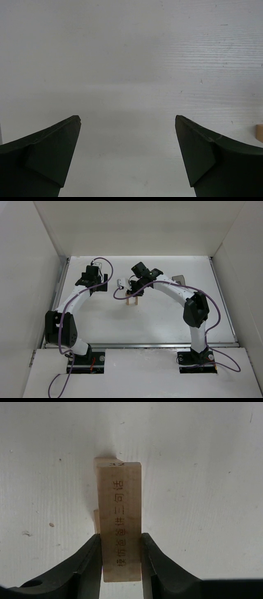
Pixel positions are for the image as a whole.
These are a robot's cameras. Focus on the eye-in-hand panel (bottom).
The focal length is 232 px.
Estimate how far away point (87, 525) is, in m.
0.258
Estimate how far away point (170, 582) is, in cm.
7.3
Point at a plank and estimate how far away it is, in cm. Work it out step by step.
Position in the image: (119, 519)
Edge pixels: (99, 519), (140, 519)
Span in pixels = 140 - 99 = 41 px
Physical span ~ 2.5 cm
Depth = focal length * physical span / span in pixels = 232 * 2.5 / 41 = 14.1 cm
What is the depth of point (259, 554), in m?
0.318
